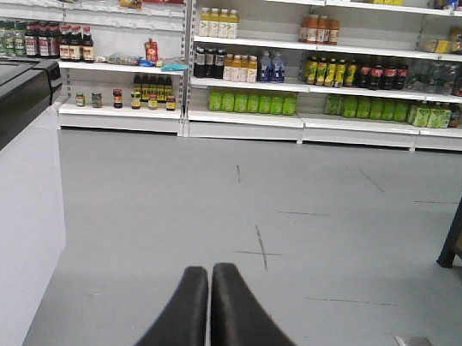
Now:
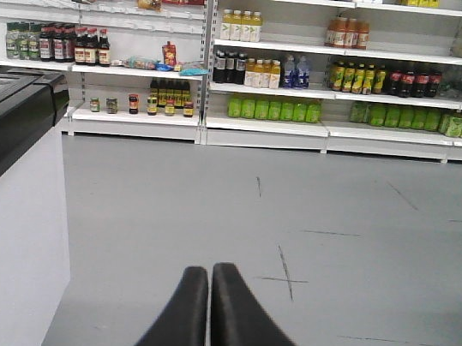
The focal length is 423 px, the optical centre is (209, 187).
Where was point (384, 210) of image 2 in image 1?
[353, 192]
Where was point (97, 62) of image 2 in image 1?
[81, 59]
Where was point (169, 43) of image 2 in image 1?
[150, 40]
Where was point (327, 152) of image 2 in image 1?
[303, 142]
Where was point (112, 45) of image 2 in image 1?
[96, 42]
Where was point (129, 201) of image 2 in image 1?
[115, 188]
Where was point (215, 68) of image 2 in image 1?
[195, 64]
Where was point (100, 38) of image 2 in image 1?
[84, 36]
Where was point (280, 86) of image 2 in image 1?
[257, 80]
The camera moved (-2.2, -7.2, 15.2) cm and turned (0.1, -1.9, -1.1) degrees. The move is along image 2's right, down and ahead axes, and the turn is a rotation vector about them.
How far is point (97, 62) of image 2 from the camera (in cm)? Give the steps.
In image 1: (81, 59)
Lens distortion: small
Corrected for the turn = (81, 59) rotated by (-0.1, 1.9, 1.1) degrees = (99, 59)
Parallax in y = 59 - 62 = -3 px, too small to triangulate
Estimated depth: about 299.1 cm
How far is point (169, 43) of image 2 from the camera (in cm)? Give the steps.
In image 1: (150, 40)
Lens distortion: small
Corrected for the turn = (150, 40) rotated by (-0.1, 1.9, 1.1) degrees = (167, 40)
Parallax in y = 40 - 43 = -3 px, too small to triangulate
Estimated depth: about 316.1 cm
